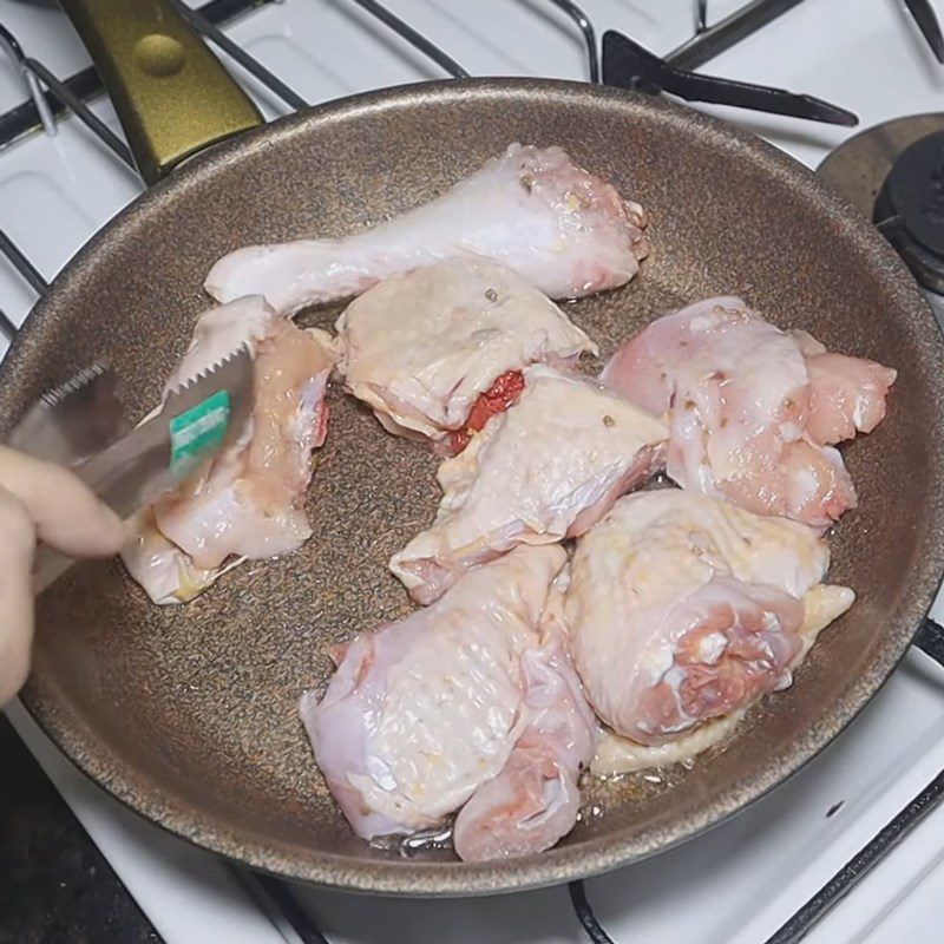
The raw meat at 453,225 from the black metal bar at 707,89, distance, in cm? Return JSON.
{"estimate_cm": 9.4}
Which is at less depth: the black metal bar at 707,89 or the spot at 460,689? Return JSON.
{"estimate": "spot at 460,689"}
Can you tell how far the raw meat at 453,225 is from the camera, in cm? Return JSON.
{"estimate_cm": 63.9}
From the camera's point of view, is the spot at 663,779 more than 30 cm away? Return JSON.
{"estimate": true}
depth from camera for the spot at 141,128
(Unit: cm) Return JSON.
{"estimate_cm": 64.8}
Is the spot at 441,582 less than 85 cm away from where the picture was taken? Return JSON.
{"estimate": true}
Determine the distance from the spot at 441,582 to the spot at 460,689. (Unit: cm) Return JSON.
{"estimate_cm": 4.5}
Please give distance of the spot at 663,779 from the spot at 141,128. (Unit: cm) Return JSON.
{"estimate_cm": 25.5}
